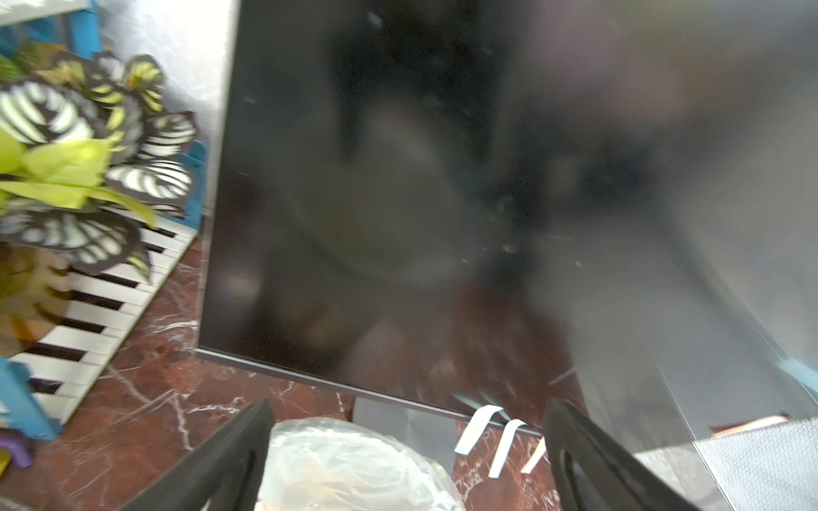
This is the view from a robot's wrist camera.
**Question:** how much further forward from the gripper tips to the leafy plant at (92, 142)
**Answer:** 5.8 in forward.

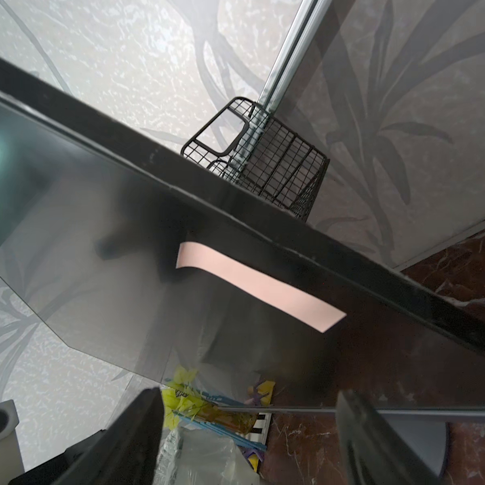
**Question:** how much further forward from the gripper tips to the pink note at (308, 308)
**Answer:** 1.5 in forward.

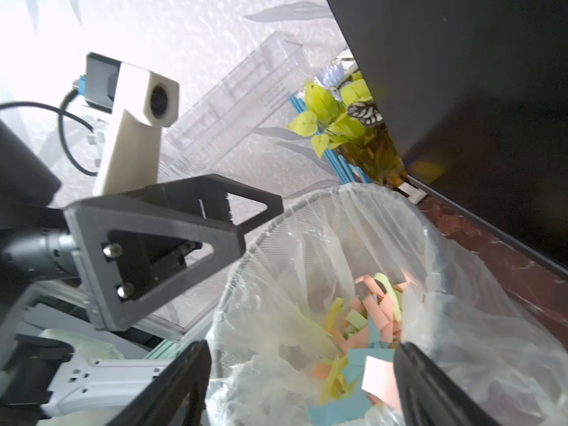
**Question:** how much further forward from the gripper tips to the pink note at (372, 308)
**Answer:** 8.3 in forward.

